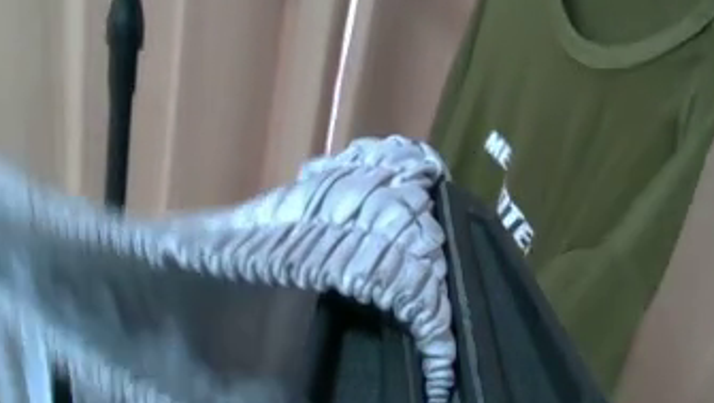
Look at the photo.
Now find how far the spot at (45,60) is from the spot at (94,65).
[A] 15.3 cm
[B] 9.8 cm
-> B
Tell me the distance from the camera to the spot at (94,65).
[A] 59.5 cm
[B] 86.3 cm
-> B
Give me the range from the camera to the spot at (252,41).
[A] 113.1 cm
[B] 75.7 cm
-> B
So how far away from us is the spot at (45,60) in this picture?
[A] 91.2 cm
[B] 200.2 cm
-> A
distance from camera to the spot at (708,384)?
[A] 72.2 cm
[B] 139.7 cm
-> A
